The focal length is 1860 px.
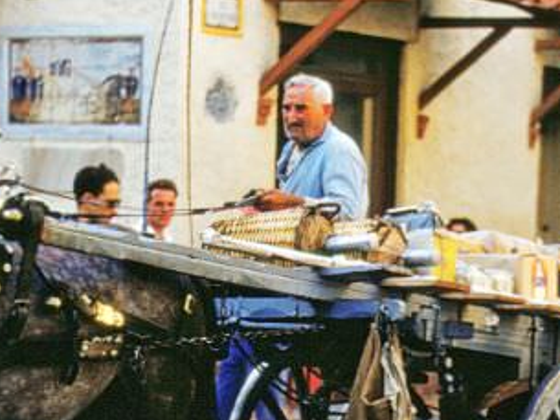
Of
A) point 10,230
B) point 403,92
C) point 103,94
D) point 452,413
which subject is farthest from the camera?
point 403,92

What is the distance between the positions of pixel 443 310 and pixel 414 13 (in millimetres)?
9409

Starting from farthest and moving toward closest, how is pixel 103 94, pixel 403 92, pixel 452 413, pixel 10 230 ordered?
pixel 403 92 > pixel 103 94 > pixel 452 413 > pixel 10 230

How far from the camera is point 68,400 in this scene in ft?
22.2

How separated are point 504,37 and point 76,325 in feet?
36.8

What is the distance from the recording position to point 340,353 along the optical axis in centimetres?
763

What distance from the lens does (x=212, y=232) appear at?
7.22 metres

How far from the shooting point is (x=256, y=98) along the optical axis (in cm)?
1450

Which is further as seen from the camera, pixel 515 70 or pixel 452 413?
pixel 515 70

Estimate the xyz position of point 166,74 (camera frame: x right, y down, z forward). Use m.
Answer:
(-0.84, -1.01, 13.96)

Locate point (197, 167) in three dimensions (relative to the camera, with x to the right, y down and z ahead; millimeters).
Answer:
(-611, -312, 13889)

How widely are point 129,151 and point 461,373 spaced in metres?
6.46

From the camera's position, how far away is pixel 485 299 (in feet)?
24.3

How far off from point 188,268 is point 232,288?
1.97ft

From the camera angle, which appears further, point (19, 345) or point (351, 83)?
point (351, 83)

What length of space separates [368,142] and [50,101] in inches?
130

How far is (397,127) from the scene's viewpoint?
16602mm

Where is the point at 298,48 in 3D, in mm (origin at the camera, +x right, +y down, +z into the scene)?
(142, -1231, 14240)

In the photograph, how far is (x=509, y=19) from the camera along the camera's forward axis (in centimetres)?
1547

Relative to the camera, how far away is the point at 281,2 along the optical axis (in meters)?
14.8

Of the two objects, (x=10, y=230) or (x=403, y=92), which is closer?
(x=10, y=230)

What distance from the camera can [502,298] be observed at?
746cm

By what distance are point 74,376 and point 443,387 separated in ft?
5.91
